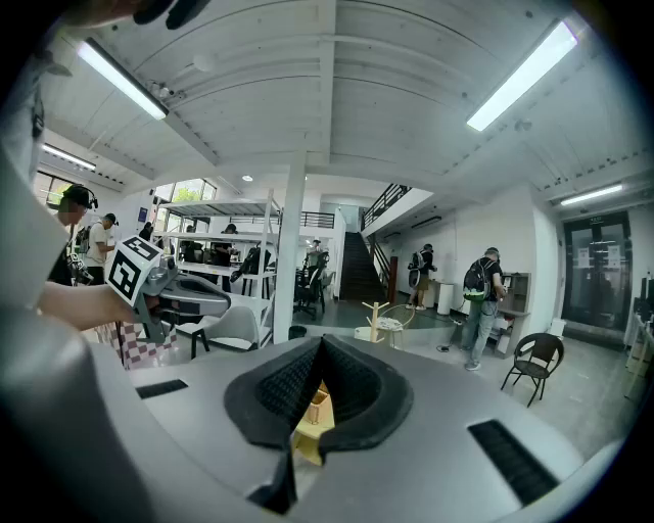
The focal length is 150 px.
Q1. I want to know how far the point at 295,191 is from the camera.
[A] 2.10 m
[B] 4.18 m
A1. A

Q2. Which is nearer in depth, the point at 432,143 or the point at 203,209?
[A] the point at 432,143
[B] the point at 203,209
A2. A

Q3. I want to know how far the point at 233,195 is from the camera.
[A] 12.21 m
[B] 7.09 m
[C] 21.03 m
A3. B

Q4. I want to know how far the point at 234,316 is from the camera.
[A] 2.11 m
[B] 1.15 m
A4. B

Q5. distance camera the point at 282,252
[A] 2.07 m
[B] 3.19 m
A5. A

